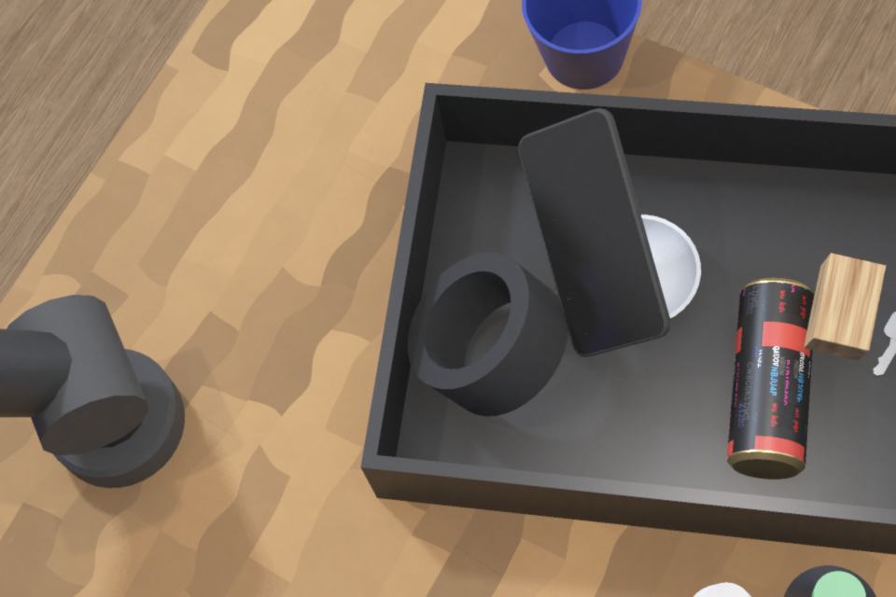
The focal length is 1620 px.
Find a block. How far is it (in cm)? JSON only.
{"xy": [845, 307], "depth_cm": 108.5}
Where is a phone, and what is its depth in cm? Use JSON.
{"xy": [594, 234], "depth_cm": 110.6}
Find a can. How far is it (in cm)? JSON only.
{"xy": [771, 380], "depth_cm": 110.3}
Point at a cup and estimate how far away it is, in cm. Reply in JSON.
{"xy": [582, 34], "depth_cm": 128.7}
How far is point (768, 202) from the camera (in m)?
1.213
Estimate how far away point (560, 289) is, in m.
1.127
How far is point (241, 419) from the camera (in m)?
1.194
